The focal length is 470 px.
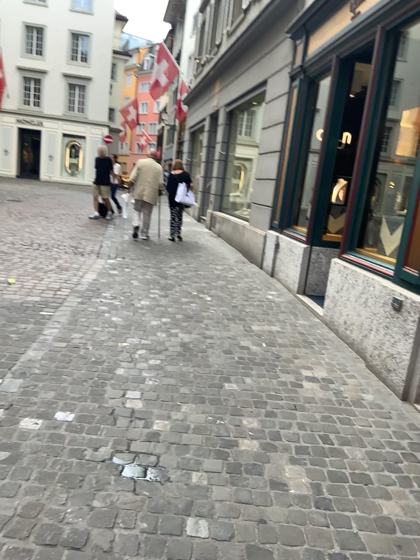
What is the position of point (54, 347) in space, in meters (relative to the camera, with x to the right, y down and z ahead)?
(-1.10, 0.53, 3.32)

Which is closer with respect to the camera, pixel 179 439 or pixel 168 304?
pixel 179 439

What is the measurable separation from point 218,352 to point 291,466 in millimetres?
1456

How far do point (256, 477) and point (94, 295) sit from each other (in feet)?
9.70

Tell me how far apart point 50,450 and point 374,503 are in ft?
4.84

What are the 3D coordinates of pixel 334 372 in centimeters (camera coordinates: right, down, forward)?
(93, 72, 345)

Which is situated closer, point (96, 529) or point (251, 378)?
point (96, 529)

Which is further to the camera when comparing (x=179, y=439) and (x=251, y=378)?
(x=251, y=378)

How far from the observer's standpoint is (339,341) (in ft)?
13.7

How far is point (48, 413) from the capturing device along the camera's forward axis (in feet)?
8.09

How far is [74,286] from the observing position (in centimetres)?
486

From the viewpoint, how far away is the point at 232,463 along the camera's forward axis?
223 centimetres

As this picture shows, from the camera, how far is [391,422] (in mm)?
2775

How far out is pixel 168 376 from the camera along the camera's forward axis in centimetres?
312

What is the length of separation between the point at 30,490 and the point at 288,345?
2479 mm

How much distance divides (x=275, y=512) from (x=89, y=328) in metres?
2.30

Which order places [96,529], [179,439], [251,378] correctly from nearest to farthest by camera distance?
[96,529]
[179,439]
[251,378]

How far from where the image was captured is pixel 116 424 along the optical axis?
96.7 inches

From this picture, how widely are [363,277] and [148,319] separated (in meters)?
1.89

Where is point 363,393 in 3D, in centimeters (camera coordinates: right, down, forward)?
(103, 80, 313)

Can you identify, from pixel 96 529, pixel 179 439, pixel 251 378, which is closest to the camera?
pixel 96 529

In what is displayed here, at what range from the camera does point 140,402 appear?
272 cm

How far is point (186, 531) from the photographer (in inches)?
70.2
